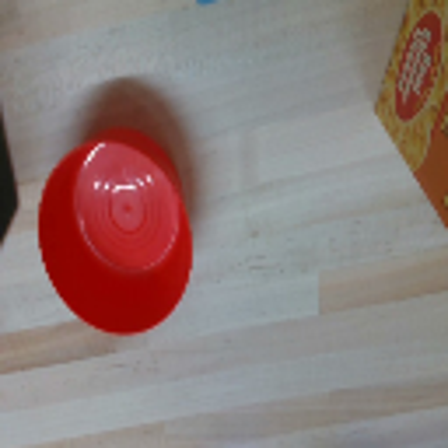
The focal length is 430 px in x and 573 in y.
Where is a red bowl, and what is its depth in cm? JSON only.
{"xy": [117, 239], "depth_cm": 35.0}
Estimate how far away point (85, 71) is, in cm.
30.6
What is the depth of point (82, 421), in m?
0.434
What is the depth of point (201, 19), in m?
0.295
